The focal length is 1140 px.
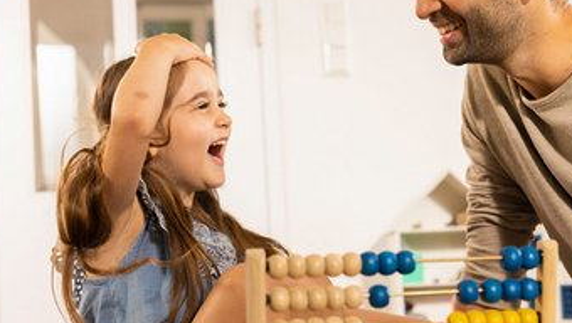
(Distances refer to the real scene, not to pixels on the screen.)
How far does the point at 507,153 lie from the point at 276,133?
2.20 metres

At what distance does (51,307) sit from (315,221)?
0.92m

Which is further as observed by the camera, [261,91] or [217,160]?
[261,91]

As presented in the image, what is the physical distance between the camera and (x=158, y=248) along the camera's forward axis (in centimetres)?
187

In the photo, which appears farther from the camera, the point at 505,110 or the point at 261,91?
the point at 261,91

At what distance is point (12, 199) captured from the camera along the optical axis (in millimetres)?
3808

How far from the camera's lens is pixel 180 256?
1.83m

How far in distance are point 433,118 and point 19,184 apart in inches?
56.1

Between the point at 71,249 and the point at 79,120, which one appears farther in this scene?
the point at 79,120

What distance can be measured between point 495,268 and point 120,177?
1.99 ft

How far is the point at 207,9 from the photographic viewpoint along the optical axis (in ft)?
12.9

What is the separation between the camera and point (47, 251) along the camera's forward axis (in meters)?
3.81

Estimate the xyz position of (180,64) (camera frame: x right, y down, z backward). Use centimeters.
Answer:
(-19, -17, -203)

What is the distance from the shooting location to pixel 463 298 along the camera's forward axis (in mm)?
1333

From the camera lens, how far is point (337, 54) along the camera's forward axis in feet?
12.9

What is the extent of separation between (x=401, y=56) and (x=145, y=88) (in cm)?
240

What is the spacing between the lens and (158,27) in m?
3.88

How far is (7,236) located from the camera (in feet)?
12.4

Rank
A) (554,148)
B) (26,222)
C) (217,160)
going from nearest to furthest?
(554,148) < (217,160) < (26,222)

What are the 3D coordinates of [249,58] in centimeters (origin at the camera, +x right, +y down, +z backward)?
(-12, -35, -391)

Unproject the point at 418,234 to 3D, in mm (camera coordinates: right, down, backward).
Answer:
(457, 253, -3911)

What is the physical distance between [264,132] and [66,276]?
6.76 feet

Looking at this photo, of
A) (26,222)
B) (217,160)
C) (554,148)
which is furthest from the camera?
(26,222)
